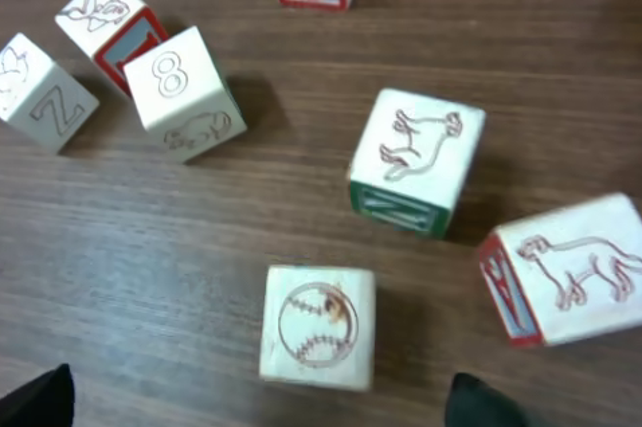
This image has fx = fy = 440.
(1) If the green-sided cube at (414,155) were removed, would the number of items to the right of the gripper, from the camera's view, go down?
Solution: yes
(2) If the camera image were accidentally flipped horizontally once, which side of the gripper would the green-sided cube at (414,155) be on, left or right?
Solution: left
